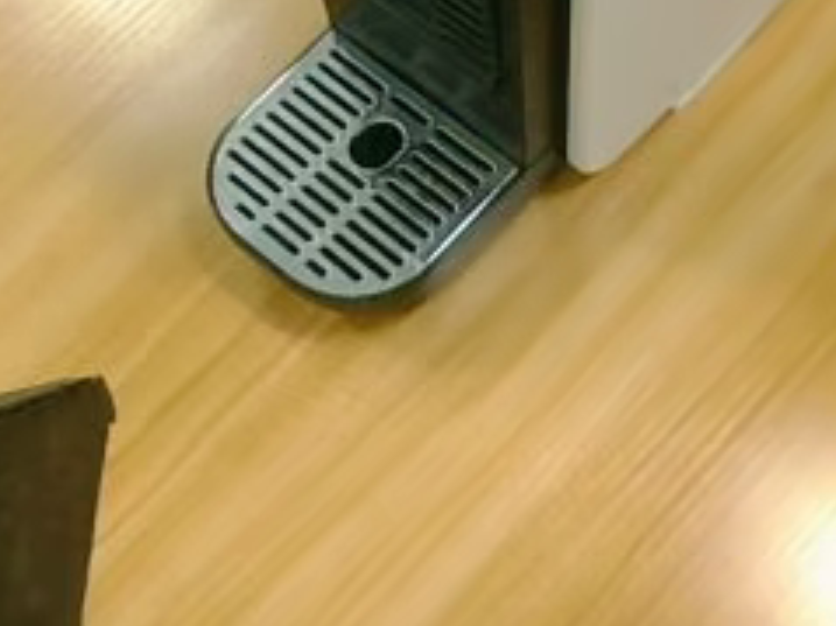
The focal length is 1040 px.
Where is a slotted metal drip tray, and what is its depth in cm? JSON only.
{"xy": [348, 180], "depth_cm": 32.7}
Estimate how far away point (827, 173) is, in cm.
34.9
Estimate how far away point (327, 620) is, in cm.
30.9
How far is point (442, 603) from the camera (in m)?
0.310
